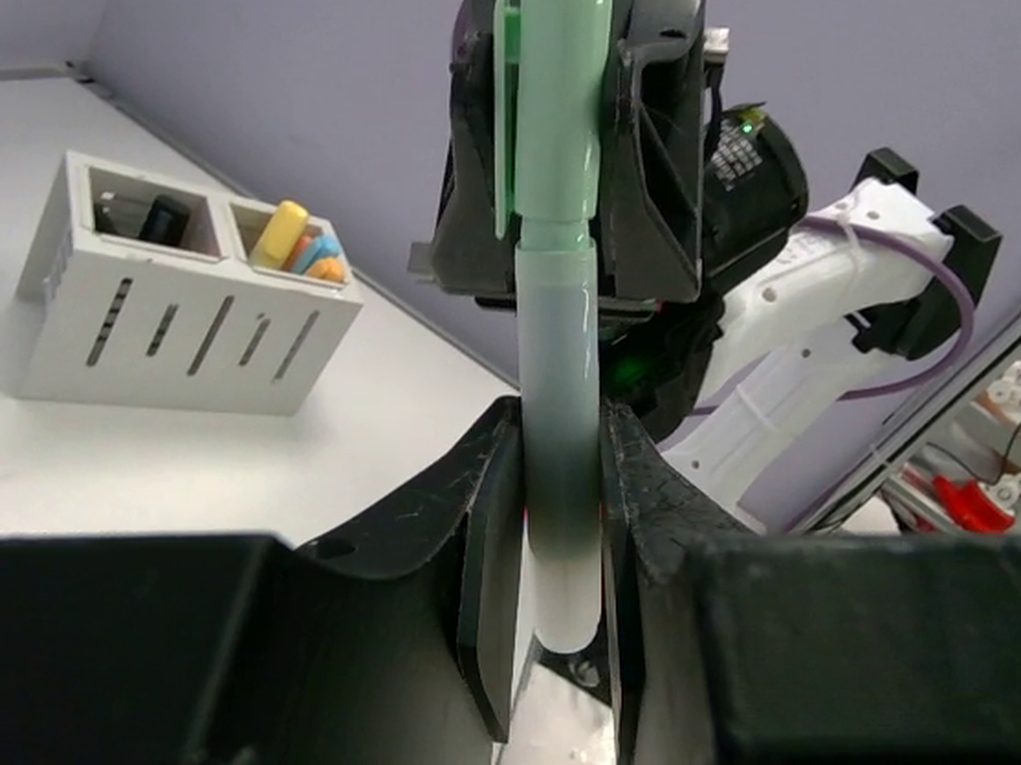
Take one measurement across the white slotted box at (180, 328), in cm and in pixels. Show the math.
Real size ≈ 16.2 cm
Edges: (161, 406), (216, 191)
Size in the image = √((216 - 161)² + (406 - 191)²) = 222 px
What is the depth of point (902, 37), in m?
0.701
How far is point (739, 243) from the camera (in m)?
0.291
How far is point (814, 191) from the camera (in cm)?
76.6
